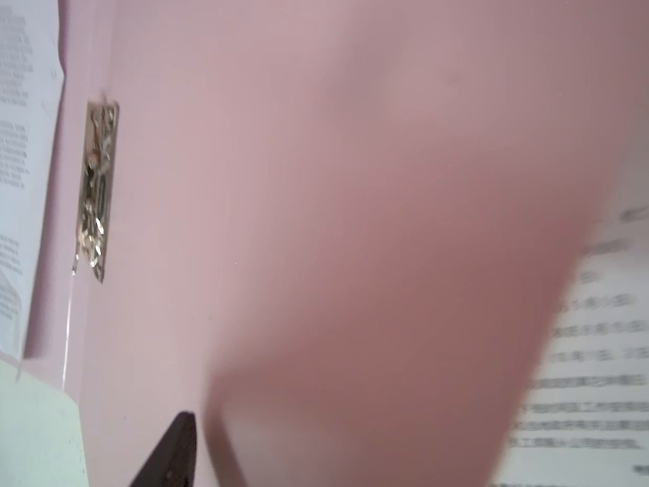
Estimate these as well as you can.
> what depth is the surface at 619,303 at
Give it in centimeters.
15.5 cm
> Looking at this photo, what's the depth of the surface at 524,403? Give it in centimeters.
16.8 cm
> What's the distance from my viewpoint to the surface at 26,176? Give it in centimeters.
22.1 cm
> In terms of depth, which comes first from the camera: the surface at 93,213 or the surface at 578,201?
the surface at 578,201
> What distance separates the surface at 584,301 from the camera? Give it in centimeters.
15.7 cm
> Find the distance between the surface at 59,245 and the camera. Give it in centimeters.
22.0 cm
